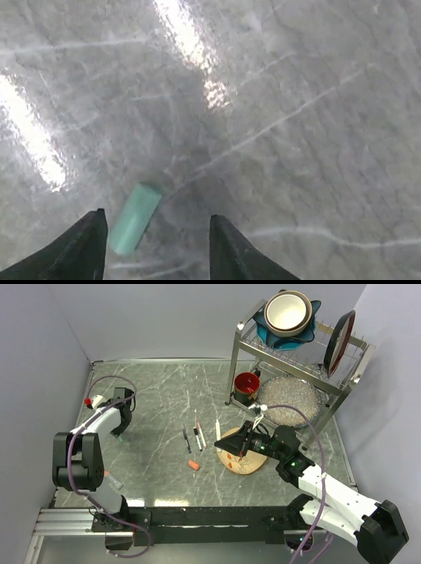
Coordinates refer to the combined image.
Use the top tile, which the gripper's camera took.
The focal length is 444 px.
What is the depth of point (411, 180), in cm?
19.8
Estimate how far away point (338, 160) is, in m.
0.20
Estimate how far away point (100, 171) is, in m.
0.20
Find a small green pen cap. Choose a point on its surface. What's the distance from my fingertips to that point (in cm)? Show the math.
Where the fingertips would meet: at (158, 223), depth ≈ 14.9 cm
Small green pen cap: at (135, 218), depth ≈ 19.3 cm
Forward = object depth - fingertip depth = 19.3 - 14.9 = 4.4 cm
Right of the fingertips ≈ -1.2 cm
Down from the fingertips ≈ 0.3 cm
Total distance = sqrt(forward^2 + right^2 + down^2) = sqrt(4.4^2 + (-1.2)^2 + 0.3^2) = 4.6 cm
